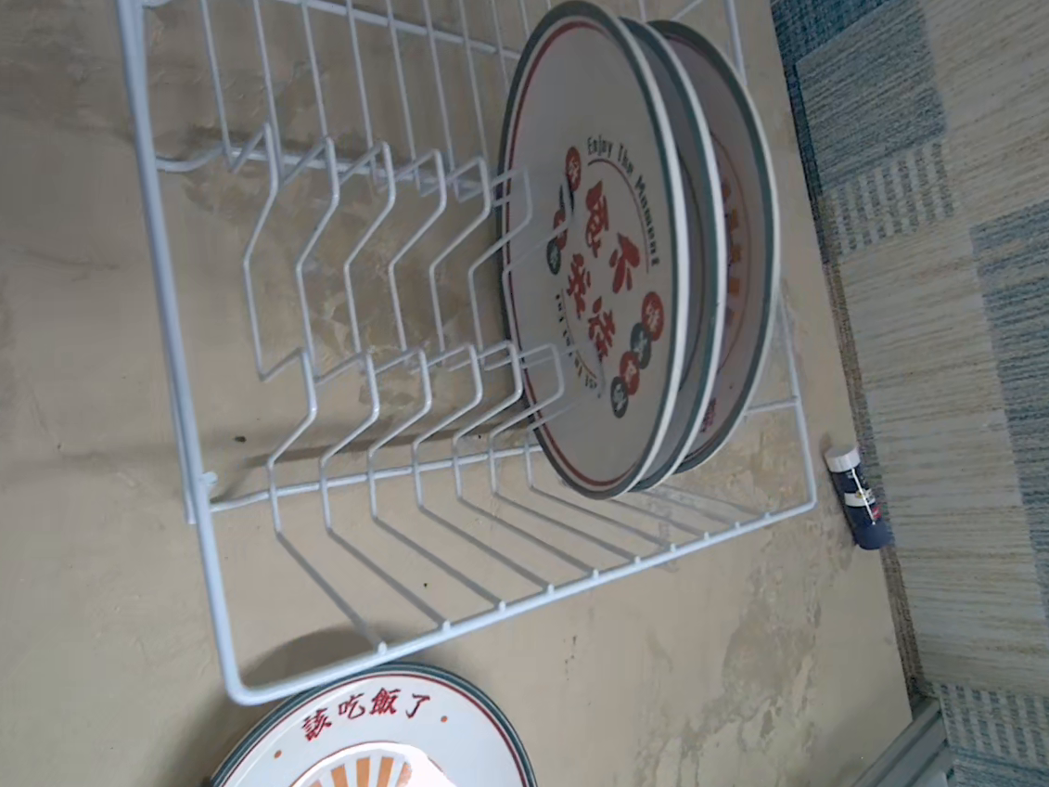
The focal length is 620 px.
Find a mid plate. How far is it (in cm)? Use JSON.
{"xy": [597, 255], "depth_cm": 29.6}
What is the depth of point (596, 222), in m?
0.290
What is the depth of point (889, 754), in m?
0.596
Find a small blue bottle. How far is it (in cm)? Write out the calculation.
Position in the image: (863, 507)
Endpoints: (840, 451), (878, 548)
Size in pixels = √((878 − 840)² + (548 − 451)²) = 104 px
Actual size ≈ 9.8 cm
Depth = focal length × actual size ÷ size in pixels = 620 × 9.8 ÷ 104 = 58.4 cm
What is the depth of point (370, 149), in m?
0.345
